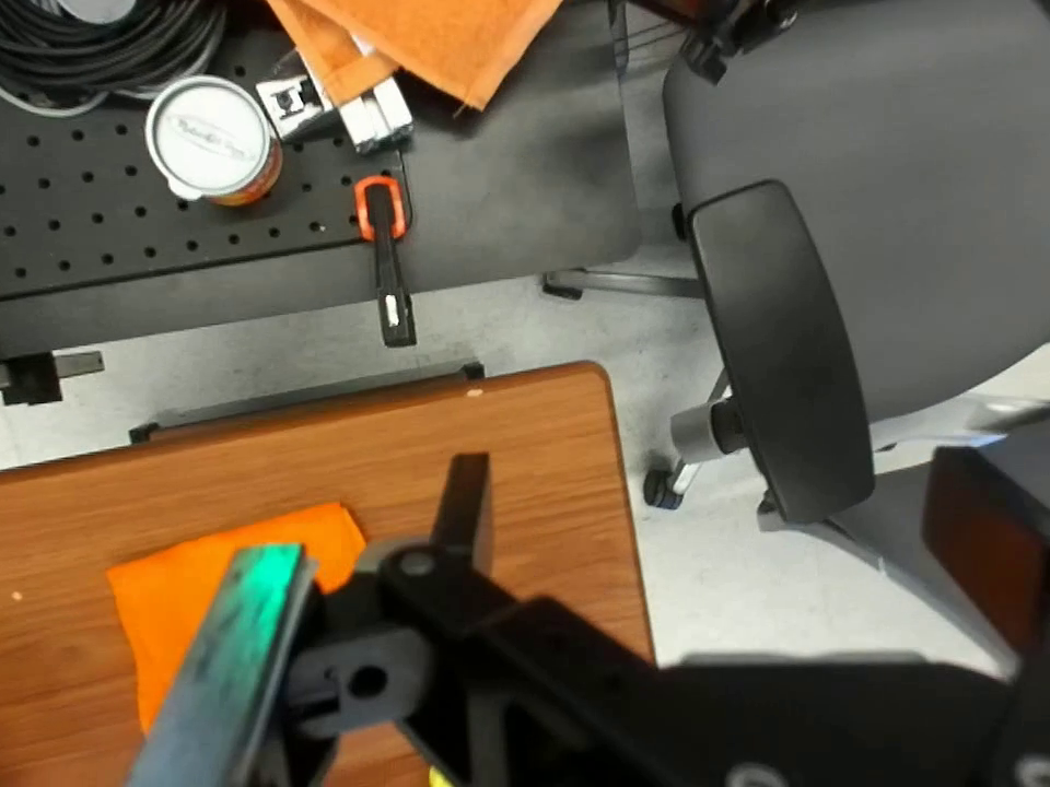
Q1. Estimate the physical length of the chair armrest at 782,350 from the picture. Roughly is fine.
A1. 0.24 metres or so.

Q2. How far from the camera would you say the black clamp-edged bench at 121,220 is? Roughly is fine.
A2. About 0.50 metres.

